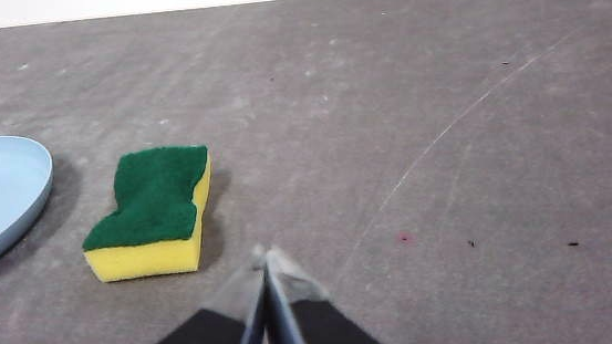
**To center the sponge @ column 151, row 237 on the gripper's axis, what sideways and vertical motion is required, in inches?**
left: 2.6, down: 2.8

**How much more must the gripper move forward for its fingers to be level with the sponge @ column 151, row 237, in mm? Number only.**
142

